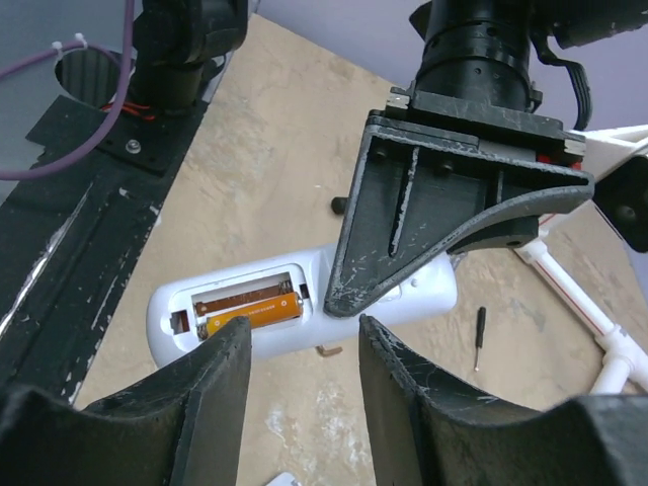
Guess how far the spot at (152, 286) is from the lens. approximately 35.0 centimeters
From the camera, how far is the spot at (464, 76)? approximately 21.2 centimeters
Guess how far the spot at (496, 33) is from the lens. approximately 21.9 centimeters
